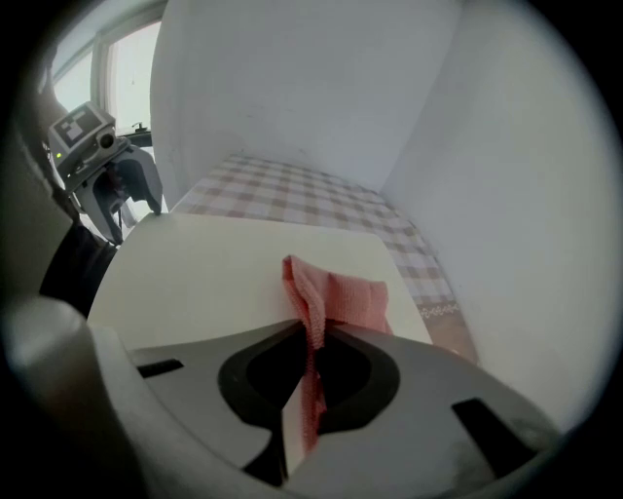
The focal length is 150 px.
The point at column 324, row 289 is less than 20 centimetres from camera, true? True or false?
True.

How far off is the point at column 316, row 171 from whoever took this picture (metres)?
0.558 metres.

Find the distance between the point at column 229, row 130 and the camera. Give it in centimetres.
43.5 centimetres.

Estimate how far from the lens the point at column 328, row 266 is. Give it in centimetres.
15.8 centimetres.

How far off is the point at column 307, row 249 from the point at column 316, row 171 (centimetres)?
50.2 centimetres.

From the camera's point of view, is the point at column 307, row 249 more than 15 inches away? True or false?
False.

